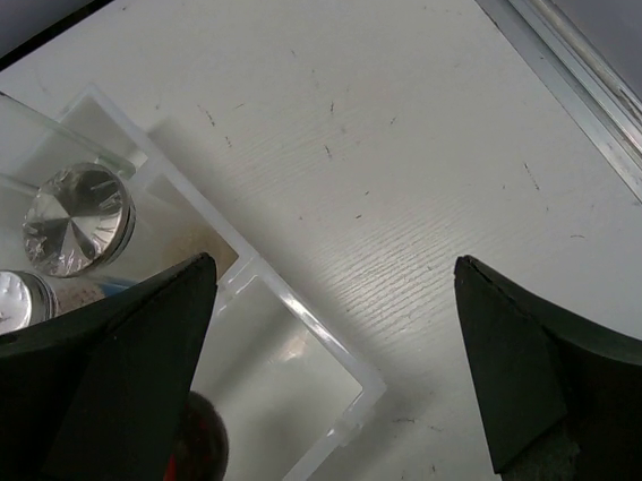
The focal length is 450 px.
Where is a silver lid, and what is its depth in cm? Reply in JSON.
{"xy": [79, 217], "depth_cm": 25.1}
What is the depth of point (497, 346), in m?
0.11
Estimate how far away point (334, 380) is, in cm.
34.1
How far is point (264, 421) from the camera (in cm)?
34.5
